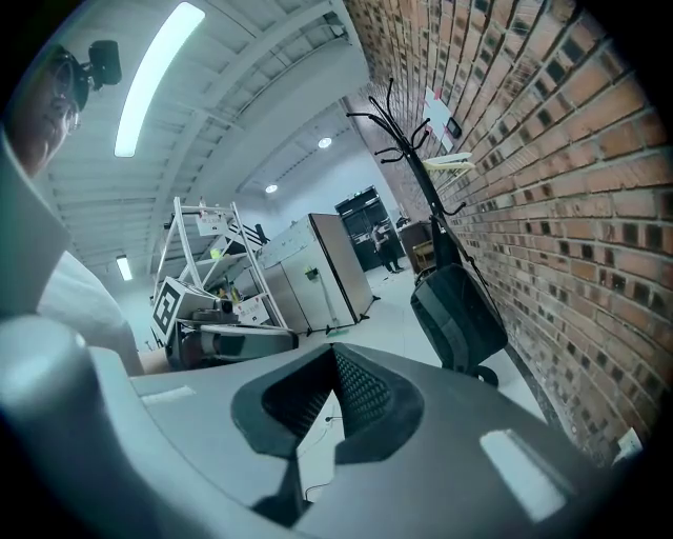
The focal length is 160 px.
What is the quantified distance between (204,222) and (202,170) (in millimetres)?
1207

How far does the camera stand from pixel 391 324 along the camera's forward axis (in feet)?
6.34

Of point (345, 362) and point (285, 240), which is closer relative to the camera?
point (345, 362)

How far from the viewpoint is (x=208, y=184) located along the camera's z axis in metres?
1.68

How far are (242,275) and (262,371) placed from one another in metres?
3.80

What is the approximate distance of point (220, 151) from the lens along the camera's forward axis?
1402 millimetres

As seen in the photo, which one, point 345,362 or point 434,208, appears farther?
point 434,208

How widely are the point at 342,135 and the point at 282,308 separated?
6437mm

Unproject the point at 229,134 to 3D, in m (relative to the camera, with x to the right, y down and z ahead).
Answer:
(-1.212, -1.499, 1.268)

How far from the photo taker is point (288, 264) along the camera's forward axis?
102.59 inches

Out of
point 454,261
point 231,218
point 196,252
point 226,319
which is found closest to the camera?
point 226,319

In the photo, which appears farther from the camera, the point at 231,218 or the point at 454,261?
the point at 231,218

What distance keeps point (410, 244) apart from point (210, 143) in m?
3.19

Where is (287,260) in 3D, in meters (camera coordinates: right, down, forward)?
(-0.835, -0.113, 2.592)

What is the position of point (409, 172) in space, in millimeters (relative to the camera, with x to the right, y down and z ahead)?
(984, -1300, 1875)

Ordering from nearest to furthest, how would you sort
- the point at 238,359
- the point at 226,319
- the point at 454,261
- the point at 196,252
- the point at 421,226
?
the point at 238,359, the point at 226,319, the point at 454,261, the point at 196,252, the point at 421,226

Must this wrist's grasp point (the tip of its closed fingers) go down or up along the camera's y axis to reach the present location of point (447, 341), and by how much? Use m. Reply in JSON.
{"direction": "down", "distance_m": 0.238}

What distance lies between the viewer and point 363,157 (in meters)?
5.08

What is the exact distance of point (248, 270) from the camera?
313.1 cm

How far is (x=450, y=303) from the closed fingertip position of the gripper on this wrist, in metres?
0.64

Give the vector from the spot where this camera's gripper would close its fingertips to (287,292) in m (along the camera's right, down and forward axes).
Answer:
(-0.882, 0.390, 2.636)

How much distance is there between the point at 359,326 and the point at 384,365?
235.8cm

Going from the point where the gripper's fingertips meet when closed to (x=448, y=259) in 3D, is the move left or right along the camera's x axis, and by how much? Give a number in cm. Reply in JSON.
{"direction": "right", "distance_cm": 47.1}

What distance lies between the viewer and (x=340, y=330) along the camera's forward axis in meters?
2.39

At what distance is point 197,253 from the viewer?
1.67 m

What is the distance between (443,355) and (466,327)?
14.9 centimetres

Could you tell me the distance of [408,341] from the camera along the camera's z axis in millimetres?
1468
